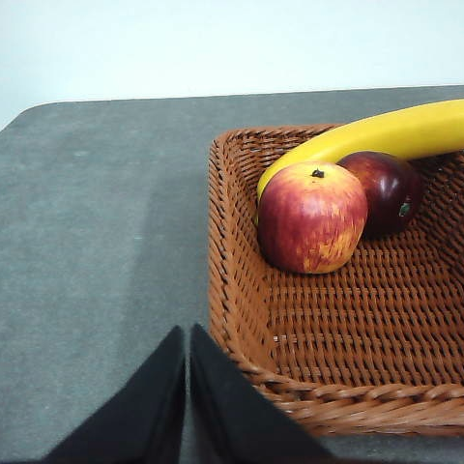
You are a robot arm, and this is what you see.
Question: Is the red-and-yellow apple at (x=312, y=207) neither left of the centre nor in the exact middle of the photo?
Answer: yes

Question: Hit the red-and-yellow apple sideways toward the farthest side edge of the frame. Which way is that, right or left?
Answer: left

